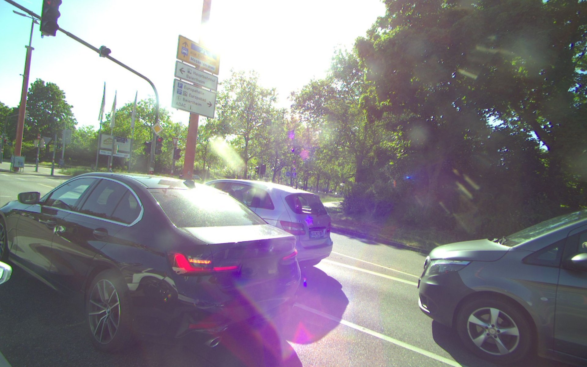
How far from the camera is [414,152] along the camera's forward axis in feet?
45.6

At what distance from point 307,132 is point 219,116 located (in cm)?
1004

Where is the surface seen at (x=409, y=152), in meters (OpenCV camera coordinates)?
(4.95, -1.64, 13.04)

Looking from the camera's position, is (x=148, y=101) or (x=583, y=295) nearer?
(x=583, y=295)

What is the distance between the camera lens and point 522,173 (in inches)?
552

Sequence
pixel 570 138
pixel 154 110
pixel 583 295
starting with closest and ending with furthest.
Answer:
1. pixel 583 295
2. pixel 570 138
3. pixel 154 110

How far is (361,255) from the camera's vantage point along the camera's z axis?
8645 mm

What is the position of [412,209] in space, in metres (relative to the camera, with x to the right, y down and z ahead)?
(5.78, 0.84, 14.87)

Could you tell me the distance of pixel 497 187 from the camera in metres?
14.9

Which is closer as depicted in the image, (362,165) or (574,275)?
(574,275)

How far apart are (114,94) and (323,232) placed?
39512 millimetres

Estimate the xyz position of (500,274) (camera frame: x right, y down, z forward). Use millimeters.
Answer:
(2250, 872, 3292)

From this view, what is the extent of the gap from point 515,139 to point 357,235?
675cm

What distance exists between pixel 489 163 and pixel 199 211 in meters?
16.4

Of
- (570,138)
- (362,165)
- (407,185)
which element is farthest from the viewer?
(362,165)

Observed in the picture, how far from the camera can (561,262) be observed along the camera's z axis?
301cm

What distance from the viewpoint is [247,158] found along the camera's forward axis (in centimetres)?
3567

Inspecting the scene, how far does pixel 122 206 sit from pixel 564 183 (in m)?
16.8

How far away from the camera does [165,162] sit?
7223cm

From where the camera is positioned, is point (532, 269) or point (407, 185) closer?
point (532, 269)

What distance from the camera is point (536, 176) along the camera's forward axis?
1348cm

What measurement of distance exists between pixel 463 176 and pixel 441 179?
59.1 inches

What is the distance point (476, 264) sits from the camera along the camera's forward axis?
344cm
